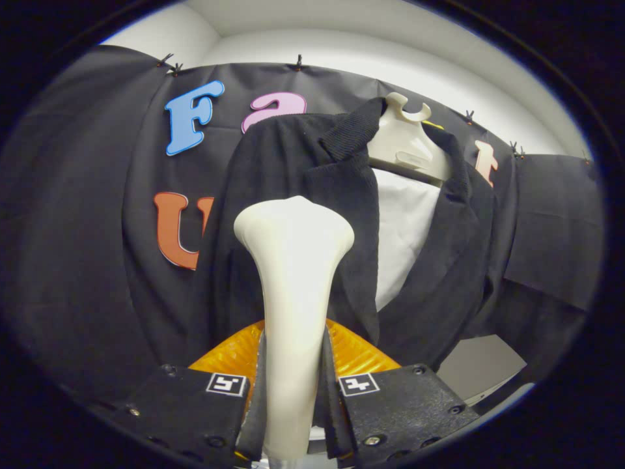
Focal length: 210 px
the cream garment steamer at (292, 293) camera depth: 116 millimetres
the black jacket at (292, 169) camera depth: 199 millimetres
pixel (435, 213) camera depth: 203 millimetres
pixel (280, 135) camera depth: 206 millimetres
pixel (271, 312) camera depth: 113 millimetres
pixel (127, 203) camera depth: 582 millimetres
